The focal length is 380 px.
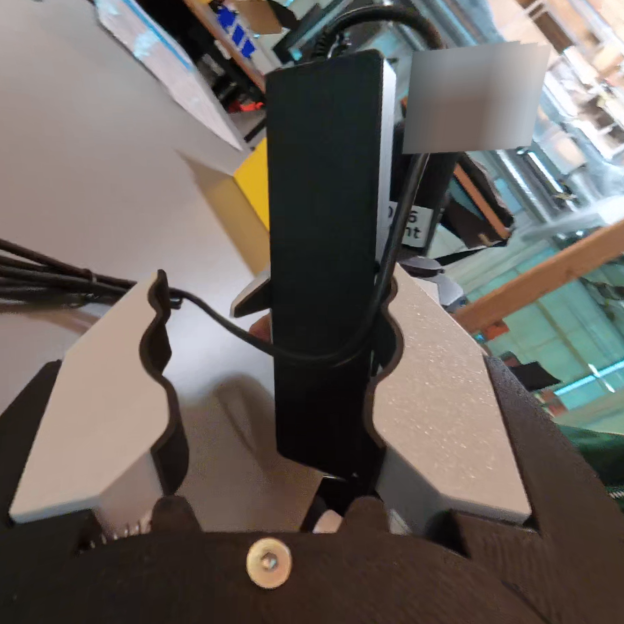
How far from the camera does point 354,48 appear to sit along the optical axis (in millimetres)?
1231

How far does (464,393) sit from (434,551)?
0.124 ft

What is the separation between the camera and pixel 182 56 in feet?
2.282

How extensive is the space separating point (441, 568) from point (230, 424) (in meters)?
0.185

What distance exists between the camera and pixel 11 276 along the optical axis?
139 millimetres

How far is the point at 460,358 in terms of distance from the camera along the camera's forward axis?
3.73 inches

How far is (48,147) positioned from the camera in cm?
21.4

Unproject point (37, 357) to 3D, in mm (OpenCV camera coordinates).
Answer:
(-110, 18, 139)

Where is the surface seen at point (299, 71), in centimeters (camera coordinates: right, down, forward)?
(-0.5, -7.2, 11.2)

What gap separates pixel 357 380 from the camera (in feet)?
0.509

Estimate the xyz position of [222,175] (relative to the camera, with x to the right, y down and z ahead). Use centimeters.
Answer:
(-12.5, -18.5, 49.4)

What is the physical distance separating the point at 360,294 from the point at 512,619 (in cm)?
10.1

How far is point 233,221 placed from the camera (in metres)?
0.424

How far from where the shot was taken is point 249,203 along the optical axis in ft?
1.723

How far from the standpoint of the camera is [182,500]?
0.195 feet
